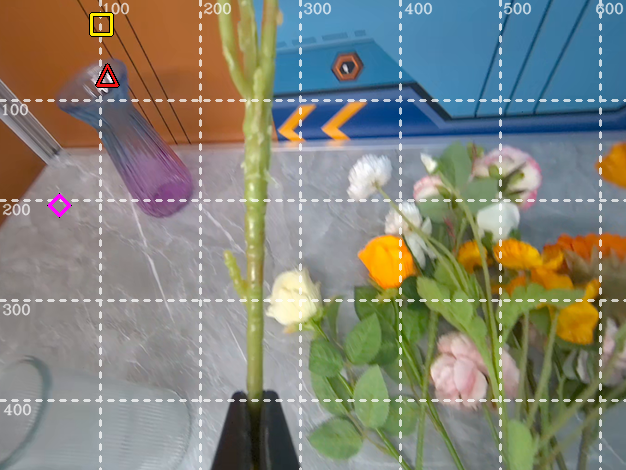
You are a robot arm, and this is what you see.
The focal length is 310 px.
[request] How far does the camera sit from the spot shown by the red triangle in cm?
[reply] I'd estimate 37.2 cm.
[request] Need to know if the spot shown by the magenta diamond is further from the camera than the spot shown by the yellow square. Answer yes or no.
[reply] yes
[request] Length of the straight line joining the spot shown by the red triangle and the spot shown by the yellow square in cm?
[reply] About 16.5 cm.
